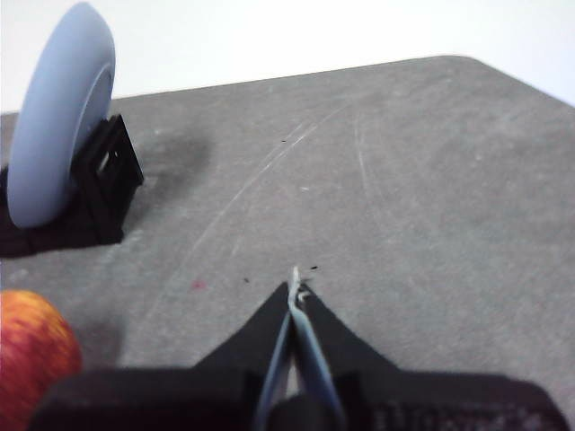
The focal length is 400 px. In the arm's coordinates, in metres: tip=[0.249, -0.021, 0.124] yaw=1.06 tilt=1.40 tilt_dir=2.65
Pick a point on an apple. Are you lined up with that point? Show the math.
Apple: at (39, 345)
Where the gripper would land, going straight down: below the image
Gap right in the image ≈ -0.136 m
Gap up in the image ≈ 0.042 m
Image right, in the arm's axes = (cos(yaw), sin(yaw)) = (cos(1.06), sin(1.06)) = (0.489, 0.872)
Image up, in the arm's axes = (-sin(yaw), cos(yaw)) = (-0.872, 0.489)
Move = gap right × image right + gap up × image up = -0.136 × (0.489, 0.872) + 0.042 × (-0.872, 0.489) = (-0.103, -0.098) m
Target = tip + move = (0.249, -0.021) + (-0.103, -0.098) = (0.146, -0.119) m
Distance to move = √((-0.103)² + (-0.098)²) = 0.142 m
Lined up (within 0.02 m)? 0.142 ≥ 0.02, so no
